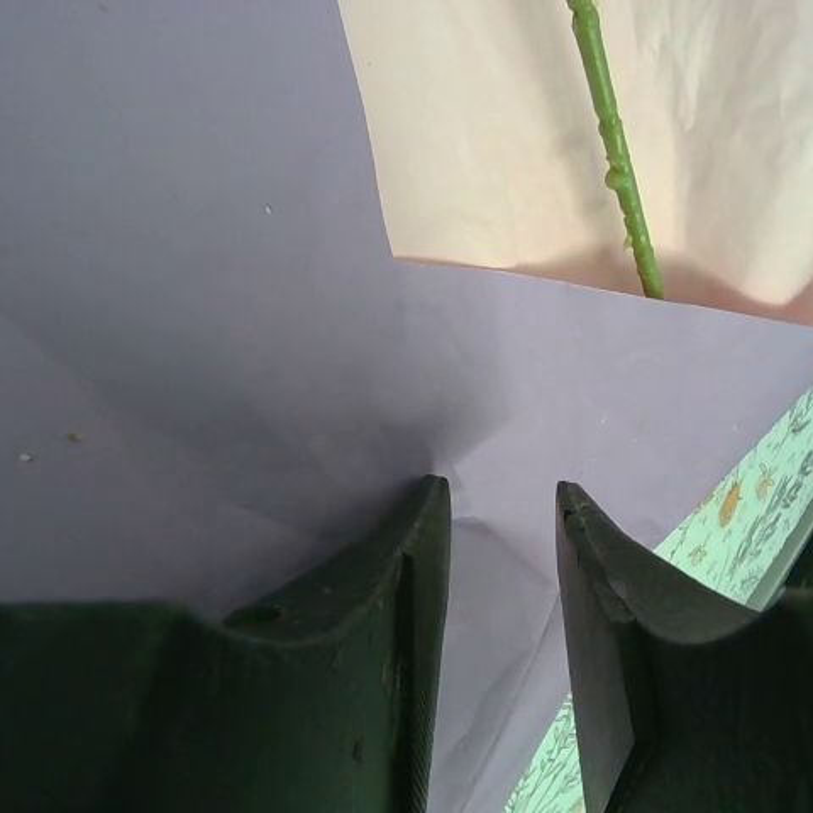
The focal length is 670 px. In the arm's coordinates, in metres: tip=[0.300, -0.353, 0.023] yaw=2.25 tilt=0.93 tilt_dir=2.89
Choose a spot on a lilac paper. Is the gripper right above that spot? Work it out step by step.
Lilac paper: at (187, 297)
Going straight down, the gripper lands at: (468, 477)
Offset right in the image ≈ -0.058 m
Offset up in the image ≈ 0.052 m
Image right, in the arm's axes = (cos(yaw), sin(yaw)) = (cos(2.25), sin(2.25)) = (-0.628, 0.778)
Image up, in the arm's axes = (-sin(yaw), cos(yaw)) = (-0.778, -0.628)
Move = offset right × image right + offset up × image up = -0.058 × (-0.628, 0.778) + 0.052 × (-0.778, -0.628) = (-0.004, -0.078) m
Target = tip + move = (0.300, -0.353) + (-0.004, -0.078) = (0.296, -0.431) m
Distance to move = √((-0.004)² + (-0.078)²) = 0.078 m
Lined up (within 0.02 m)? 0.078 ≥ 0.02, so no
